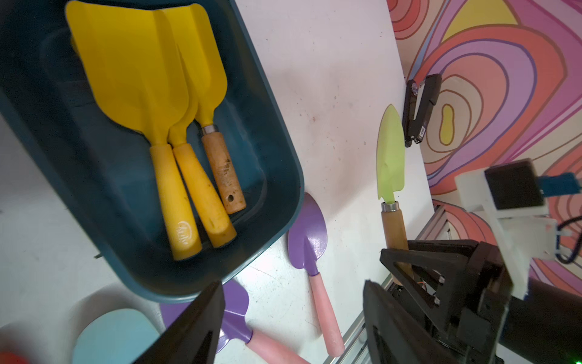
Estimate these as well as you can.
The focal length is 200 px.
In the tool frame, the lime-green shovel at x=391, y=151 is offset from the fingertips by 4.4 in right, 0.4 in up and 6.1 in forward.
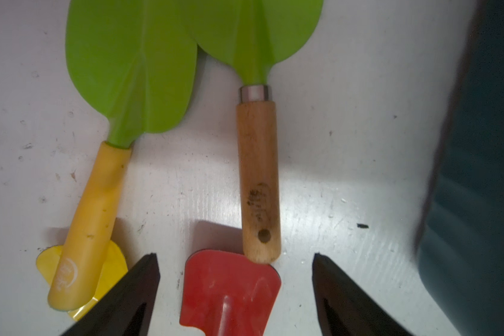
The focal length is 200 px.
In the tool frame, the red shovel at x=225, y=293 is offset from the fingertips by 0.2 in left, 2.5 in down and 1.0 in forward.
